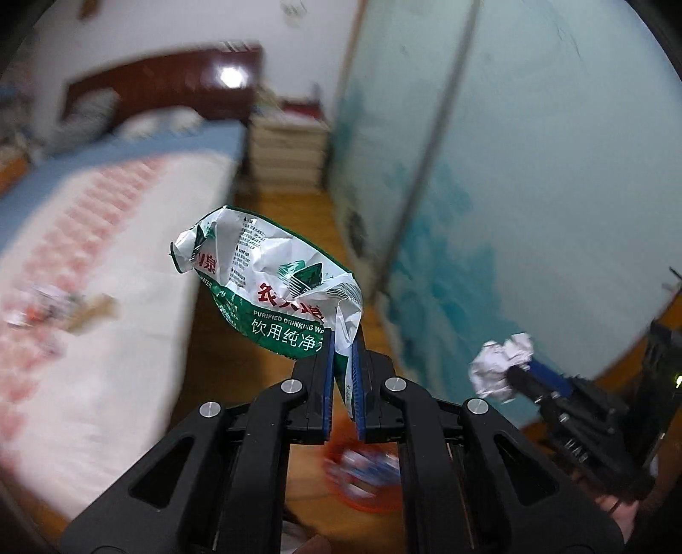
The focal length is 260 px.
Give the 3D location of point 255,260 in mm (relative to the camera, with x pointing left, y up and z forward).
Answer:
(51, 8, 152)

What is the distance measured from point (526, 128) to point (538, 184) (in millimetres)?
131

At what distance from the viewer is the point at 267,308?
0.138 metres

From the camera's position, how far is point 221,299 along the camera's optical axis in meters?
0.154

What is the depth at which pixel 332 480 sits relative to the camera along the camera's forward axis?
568 millimetres

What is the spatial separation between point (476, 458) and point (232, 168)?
1097 mm

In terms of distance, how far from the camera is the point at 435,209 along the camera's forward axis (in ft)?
2.439

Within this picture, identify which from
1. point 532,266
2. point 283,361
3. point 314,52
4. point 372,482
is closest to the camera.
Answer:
point 532,266

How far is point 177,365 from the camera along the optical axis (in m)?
0.318

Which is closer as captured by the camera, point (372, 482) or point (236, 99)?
point (372, 482)

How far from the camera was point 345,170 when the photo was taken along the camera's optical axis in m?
1.510

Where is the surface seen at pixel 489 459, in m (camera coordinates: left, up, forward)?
(-0.038, -0.047, 0.045)

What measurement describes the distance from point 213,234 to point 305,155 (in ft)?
5.563

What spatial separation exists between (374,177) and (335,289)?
3.527 ft

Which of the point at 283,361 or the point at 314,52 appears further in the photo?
the point at 314,52

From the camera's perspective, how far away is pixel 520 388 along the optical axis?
160mm

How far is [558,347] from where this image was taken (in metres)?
0.356
